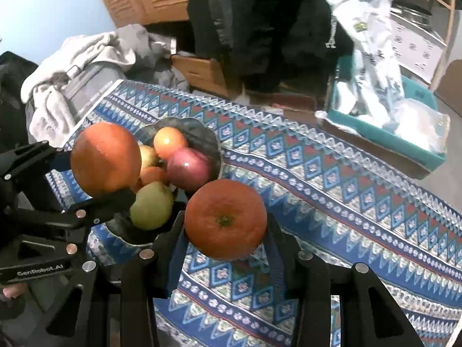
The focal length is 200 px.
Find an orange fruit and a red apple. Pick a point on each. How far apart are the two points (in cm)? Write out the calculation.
Orange fruit: pixel (168, 139), depth: about 32.5 cm
Red apple: pixel (188, 169), depth: about 28.0 cm
Difference across the image: about 6.7 cm
Depth difference = 32.5 - 28.0 = 4.5 cm
Distance = sqrt(difference across the image^2 + depth difference^2) = sqrt(6.7^2 + 4.5^2) = 8.1 cm
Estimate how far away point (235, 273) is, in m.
0.236
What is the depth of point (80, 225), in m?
0.095
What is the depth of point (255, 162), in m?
0.310
